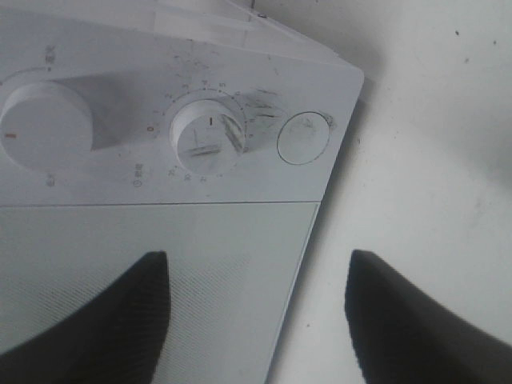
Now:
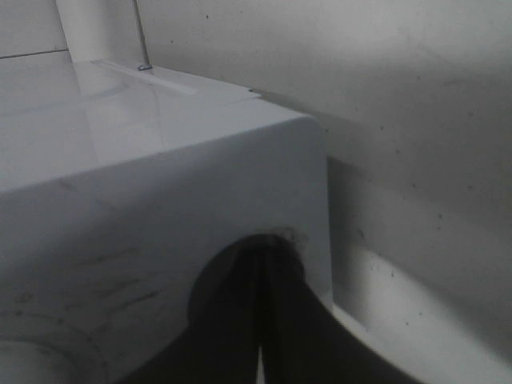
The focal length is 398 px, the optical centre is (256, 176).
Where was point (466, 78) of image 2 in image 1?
[426, 74]
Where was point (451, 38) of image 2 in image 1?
[427, 57]
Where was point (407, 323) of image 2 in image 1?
[364, 186]
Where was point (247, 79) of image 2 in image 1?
[327, 46]
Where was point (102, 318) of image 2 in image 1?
[253, 116]
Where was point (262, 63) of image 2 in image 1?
[341, 40]
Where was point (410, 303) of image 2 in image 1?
[369, 175]
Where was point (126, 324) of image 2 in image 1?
[259, 123]
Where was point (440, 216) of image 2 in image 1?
[397, 132]
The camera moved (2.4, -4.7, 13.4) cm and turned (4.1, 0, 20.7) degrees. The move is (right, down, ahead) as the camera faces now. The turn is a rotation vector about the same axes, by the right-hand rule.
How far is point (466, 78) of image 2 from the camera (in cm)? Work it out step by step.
Same point in image 1: (426, 74)
Lens distortion: small
Corrected for the turn = (426, 74) rotated by (-4.1, 0, -20.7) degrees = (381, 51)
Shift in x = 381 - 466 = -85 px
Pixels from centre = 381 - 256 = 125 px
Depth = (focal length * move right - pixels from centre * move ahead) / shift = (398 * 2.4 - 125 * 13.4) / (-85) = (955.2 - 1675) / (-85) = -719.8 / (-85) = 8.5 cm
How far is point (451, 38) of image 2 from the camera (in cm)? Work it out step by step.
Same point in image 1: (427, 57)
Lens distortion: small
Corrected for the turn = (427, 57) rotated by (-4.1, 0, -20.7) degrees = (376, 36)
Shift in x = 376 - 451 = -75 px
Pixels from centre = 376 - 256 = 120 px
Depth = (focal length * move right - pixels from centre * move ahead) / shift = (398 * 2.4 - 120 * 13.4) / (-75) = (955.2 - 1608) / (-75) = -652.8 / (-75) = 8.7 cm
